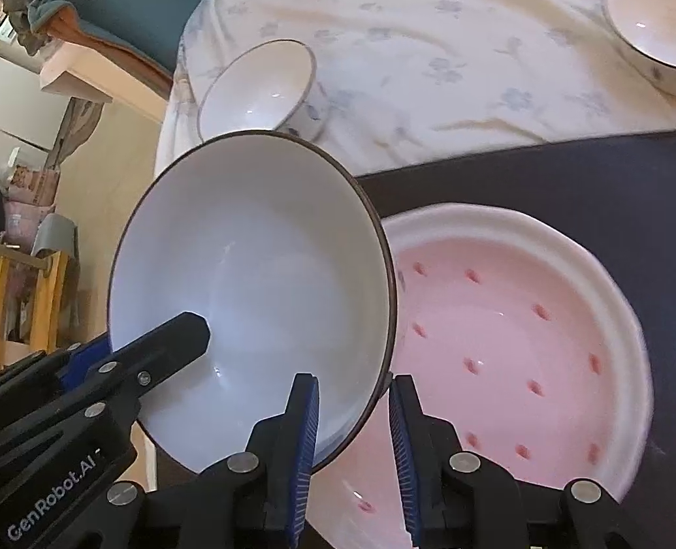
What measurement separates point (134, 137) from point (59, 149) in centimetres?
105.0

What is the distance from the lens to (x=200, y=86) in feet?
1.310

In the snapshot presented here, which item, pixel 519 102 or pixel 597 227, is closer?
pixel 597 227

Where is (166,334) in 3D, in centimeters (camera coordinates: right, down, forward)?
(-6.1, 2.1, 13.3)

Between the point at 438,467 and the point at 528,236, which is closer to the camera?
the point at 438,467

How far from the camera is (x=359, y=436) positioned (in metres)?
0.219

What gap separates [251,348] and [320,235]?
5.5 cm

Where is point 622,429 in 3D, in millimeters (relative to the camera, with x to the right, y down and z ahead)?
(129, 70, 139)

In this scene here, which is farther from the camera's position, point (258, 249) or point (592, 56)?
point (592, 56)

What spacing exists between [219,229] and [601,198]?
0.215 m

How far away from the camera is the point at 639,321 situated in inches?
7.02

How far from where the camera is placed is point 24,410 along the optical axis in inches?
4.40

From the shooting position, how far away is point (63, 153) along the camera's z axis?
1877mm

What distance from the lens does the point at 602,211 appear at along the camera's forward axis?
202mm

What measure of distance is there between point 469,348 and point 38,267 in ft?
5.037

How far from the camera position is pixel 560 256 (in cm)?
17.2

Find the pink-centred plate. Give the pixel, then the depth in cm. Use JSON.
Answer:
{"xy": [519, 360], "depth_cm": 18.9}

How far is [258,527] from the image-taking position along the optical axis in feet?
0.204
